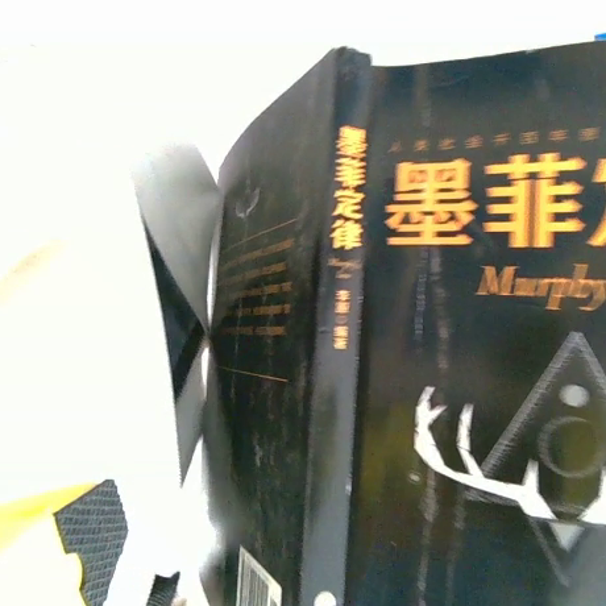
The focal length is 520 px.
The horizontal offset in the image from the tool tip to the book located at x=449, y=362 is 2.1cm right.
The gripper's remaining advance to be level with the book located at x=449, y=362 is 5.6cm.
